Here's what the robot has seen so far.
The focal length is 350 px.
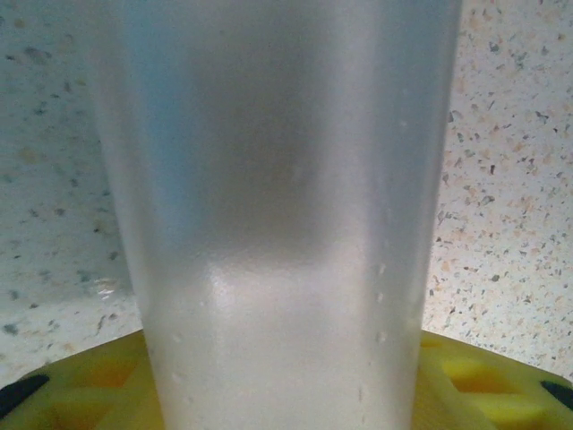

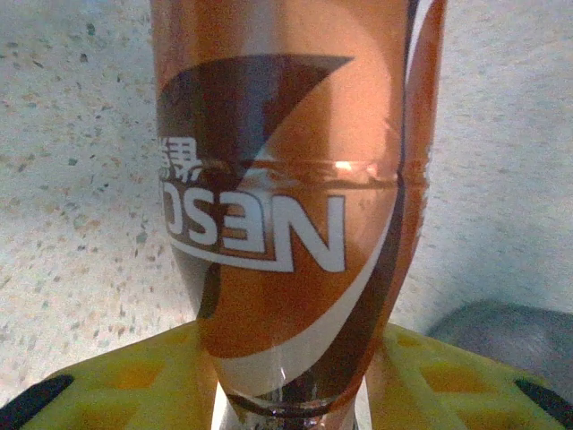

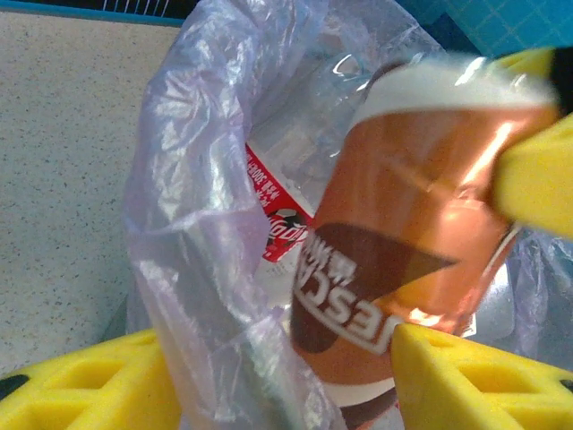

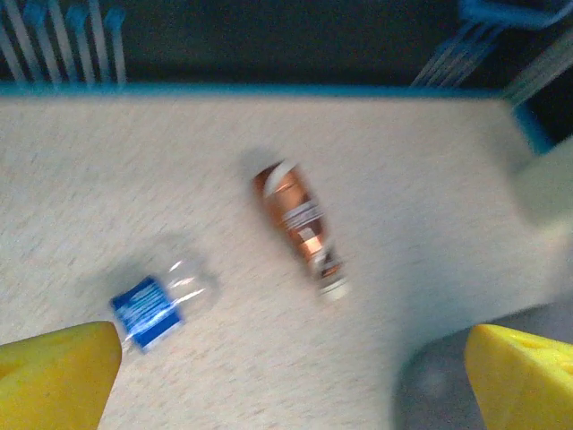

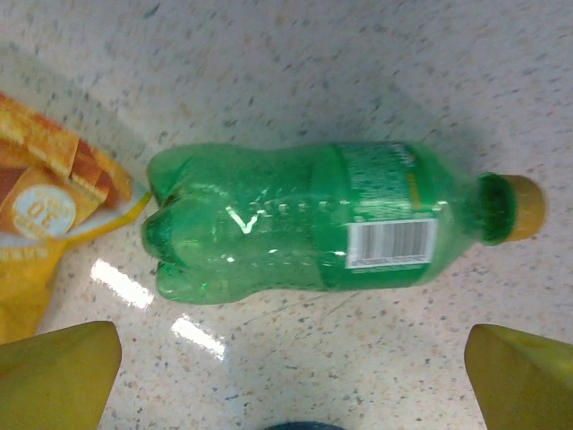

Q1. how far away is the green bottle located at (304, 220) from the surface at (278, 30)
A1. Roughly 9.9 cm.

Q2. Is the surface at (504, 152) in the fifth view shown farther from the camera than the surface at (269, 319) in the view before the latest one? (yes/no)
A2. No.

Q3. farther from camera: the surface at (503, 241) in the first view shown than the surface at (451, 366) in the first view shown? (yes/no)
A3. Yes.

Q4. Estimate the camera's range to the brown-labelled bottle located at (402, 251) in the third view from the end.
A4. Roughly 8.6 cm.

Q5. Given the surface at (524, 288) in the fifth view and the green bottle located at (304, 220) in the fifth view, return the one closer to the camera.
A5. The green bottle located at (304, 220) in the fifth view.

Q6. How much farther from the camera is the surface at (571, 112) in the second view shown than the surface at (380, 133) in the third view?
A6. 21.6 cm.

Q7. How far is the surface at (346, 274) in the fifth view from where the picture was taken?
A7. Roughly 12.4 cm.

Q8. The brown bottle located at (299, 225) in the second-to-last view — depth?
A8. Roughly 37.6 cm.

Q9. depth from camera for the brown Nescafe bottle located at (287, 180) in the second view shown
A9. Roughly 5.9 cm.

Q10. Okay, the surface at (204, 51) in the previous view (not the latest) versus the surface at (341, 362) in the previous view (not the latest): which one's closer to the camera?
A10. The surface at (341, 362) in the previous view (not the latest).

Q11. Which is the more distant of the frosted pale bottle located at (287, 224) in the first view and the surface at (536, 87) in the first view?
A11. The surface at (536, 87) in the first view.

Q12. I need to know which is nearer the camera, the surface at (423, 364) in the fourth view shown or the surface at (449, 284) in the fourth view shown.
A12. The surface at (423, 364) in the fourth view shown.

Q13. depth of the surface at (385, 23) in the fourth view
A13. Roughly 50.1 cm.

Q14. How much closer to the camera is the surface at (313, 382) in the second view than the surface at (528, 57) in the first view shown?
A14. 4.6 cm.

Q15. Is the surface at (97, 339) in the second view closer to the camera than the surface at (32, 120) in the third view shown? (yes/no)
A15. Yes.

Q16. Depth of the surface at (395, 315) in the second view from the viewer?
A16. Roughly 21.5 cm.

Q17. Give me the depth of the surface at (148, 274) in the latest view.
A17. Roughly 16.7 cm.

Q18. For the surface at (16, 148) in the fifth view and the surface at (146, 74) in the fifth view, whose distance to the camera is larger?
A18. The surface at (146, 74) in the fifth view.

